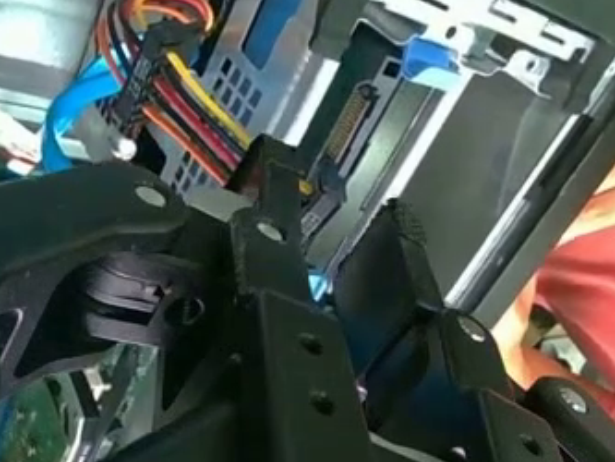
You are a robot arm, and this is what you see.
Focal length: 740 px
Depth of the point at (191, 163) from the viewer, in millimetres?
around 235 mm
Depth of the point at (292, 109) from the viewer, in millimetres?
around 195 mm
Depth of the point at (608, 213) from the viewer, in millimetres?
around 480 mm
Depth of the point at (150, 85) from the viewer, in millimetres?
around 163 mm
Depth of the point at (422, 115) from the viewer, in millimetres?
around 211 mm
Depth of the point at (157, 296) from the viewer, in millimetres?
around 107 mm
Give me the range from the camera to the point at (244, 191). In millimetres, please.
around 140 mm
